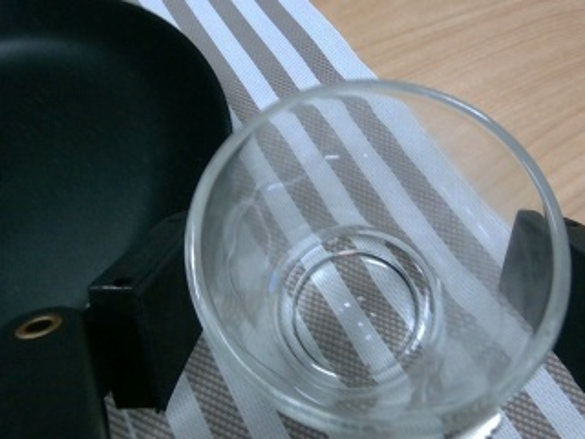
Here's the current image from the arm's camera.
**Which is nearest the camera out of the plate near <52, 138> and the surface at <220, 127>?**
the surface at <220, 127>

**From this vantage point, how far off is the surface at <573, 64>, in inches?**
7.6 in

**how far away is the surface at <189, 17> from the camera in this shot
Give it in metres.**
0.229 m

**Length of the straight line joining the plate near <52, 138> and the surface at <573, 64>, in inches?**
10.2 in

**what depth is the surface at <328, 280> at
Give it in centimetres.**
15.4 cm

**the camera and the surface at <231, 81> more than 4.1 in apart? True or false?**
true

